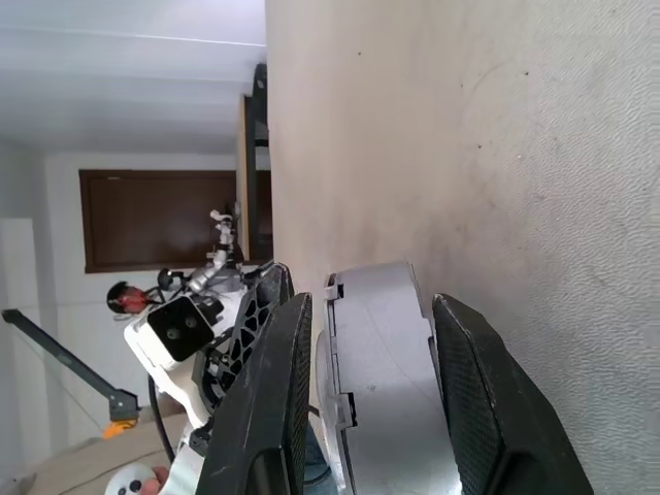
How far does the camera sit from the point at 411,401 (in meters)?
0.083

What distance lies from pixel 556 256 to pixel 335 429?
87 mm

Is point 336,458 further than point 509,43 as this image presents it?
No

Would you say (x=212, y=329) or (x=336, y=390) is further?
(x=212, y=329)

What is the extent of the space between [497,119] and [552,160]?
0.034 m

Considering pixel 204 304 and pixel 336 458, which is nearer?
pixel 336 458

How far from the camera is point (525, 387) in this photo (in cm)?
6.8

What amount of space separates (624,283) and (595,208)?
2.1cm

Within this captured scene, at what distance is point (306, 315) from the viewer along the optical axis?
3.71 inches

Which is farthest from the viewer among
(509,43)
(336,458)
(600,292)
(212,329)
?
(212,329)

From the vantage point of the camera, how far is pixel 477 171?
0.164m

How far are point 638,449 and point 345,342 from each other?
7.8 cm

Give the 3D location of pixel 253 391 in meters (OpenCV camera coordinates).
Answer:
(-0.012, 0.024, 0.067)

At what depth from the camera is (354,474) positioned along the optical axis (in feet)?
0.266

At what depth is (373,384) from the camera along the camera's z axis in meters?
0.085

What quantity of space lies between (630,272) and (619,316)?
12mm

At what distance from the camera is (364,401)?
0.084m

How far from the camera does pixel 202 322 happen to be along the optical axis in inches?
10.82

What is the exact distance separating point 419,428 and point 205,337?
0.211m

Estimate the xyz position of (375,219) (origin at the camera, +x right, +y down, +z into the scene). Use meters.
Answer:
(0.034, -0.019, 0.274)

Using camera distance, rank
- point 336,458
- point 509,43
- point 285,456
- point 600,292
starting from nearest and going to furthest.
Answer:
point 285,456 < point 336,458 < point 600,292 < point 509,43

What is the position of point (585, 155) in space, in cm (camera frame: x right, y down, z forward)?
(7.3, -2.6, 11.3)

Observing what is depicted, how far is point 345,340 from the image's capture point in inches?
3.65
